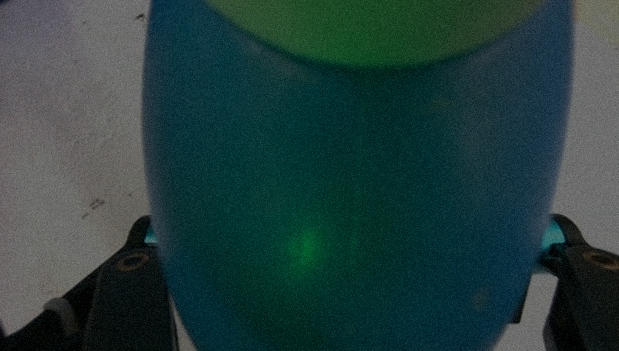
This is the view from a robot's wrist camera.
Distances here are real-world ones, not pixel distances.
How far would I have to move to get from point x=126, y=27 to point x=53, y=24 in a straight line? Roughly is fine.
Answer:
~6 cm
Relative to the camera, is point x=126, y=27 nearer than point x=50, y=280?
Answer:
no
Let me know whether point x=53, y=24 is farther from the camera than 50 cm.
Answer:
no
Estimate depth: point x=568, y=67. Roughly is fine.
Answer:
~21 cm
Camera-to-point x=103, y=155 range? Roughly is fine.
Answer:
~21 cm
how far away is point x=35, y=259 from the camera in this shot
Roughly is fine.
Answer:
~19 cm
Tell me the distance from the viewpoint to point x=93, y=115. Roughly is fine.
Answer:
~22 cm
